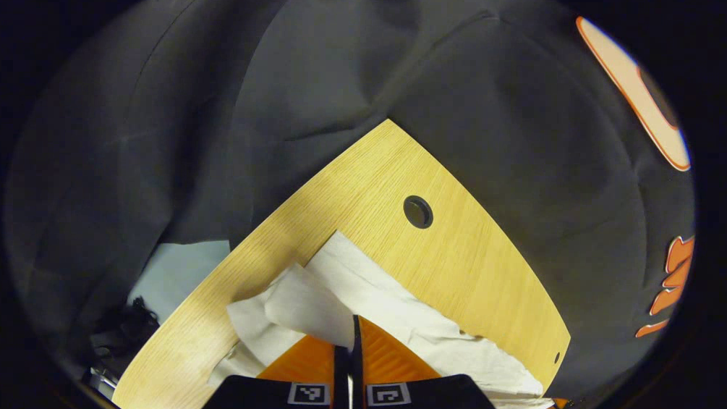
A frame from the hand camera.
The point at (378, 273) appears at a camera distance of 11 inches.
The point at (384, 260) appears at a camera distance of 12 inches.
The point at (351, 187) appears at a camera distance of 13 inches.
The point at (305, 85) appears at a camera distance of 11 inches.
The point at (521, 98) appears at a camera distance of 10 inches.
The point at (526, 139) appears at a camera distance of 11 inches.
